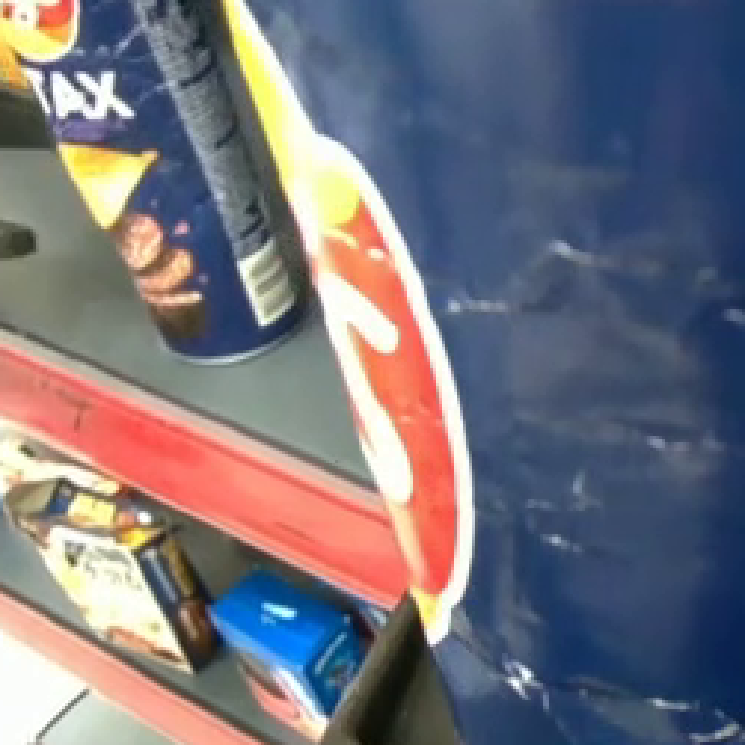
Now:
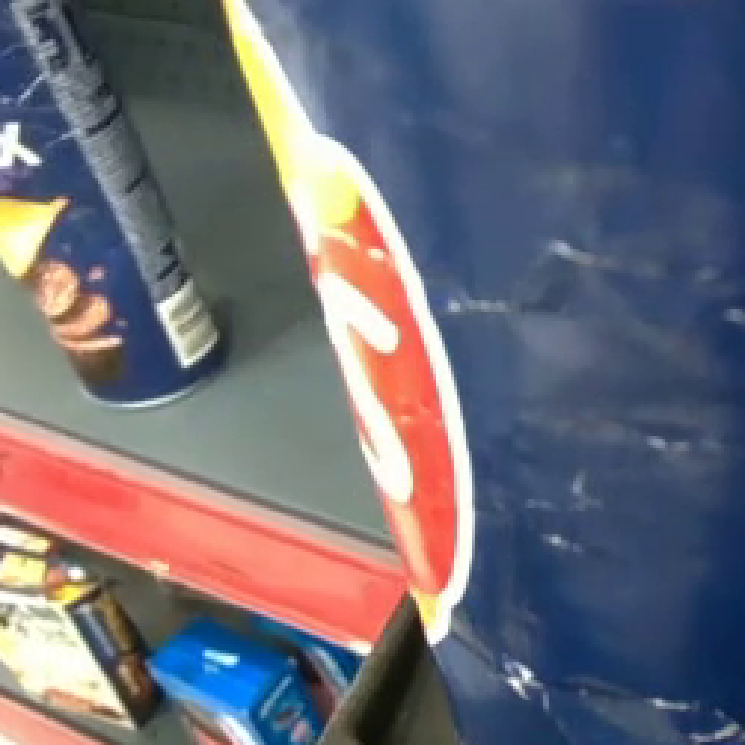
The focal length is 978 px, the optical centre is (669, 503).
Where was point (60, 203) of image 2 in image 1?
[150, 156]
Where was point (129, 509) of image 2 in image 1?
[196, 464]
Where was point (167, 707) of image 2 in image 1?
[224, 654]
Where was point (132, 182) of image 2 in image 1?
[221, 138]
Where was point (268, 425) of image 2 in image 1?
[341, 390]
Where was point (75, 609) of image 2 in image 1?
[141, 554]
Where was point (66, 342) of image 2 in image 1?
[148, 295]
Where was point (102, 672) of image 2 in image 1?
[164, 615]
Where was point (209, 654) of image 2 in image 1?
[267, 606]
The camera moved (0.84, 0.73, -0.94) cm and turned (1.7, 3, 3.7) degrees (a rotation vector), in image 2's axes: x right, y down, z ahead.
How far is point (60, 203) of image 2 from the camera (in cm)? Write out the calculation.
In image 1: (150, 156)
Lens distortion: too large to triangulate
Depth by eye ≈ 36.6 cm
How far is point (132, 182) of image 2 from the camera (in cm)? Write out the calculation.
In image 1: (221, 138)
Lens distortion: small
Corrected for the turn = (221, 138) rotated by (-1.7, -3, -3.7) degrees = (140, 193)
Parallax in y = 193 − 182 = 11 px
Pixels from centre = 193 − 503 = -310 px
Depth = (focal length × move down − pixels from centre × move ahead) / parallax = (978 × 0.73 − (-310) × (-0.94)) / 11 = (713.94 − 291.4) / 11 = 422.54 / 11 = 38.4 cm
